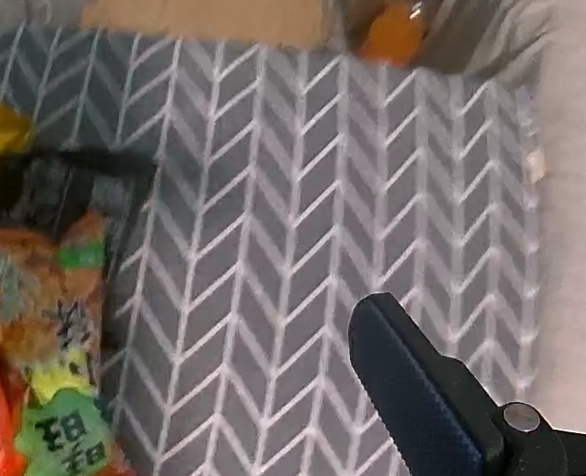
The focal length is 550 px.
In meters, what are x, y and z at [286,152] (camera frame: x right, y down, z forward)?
(-0.004, -0.051, 0.331)

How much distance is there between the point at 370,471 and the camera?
30.6 cm

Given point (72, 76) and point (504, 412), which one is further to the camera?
point (72, 76)

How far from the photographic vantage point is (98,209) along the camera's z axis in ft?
0.907

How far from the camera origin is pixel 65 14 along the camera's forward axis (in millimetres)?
1040

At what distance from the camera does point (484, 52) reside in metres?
0.830

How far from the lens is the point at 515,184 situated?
357 mm

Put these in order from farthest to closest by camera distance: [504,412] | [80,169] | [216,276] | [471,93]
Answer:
[471,93] > [216,276] > [80,169] > [504,412]

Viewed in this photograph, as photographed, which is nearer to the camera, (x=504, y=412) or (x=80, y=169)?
(x=504, y=412)

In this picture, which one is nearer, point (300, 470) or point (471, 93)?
point (300, 470)

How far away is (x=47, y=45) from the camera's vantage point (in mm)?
312

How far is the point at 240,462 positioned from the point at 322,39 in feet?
3.348

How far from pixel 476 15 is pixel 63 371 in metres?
0.878

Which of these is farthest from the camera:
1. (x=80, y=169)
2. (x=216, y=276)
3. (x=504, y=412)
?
(x=216, y=276)

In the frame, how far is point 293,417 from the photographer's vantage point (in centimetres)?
30.3

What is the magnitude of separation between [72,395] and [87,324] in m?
0.033

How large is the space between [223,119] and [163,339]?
13.6 cm

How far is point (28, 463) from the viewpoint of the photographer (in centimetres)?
21.6

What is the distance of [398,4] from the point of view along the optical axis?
3.066 feet

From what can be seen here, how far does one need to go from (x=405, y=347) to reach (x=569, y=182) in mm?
659

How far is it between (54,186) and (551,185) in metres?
0.607

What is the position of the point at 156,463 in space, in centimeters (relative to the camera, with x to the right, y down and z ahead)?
(-6.7, 12.7, 28.3)

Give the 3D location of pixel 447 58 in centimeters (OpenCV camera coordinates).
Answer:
(30.3, -31.2, 96.2)
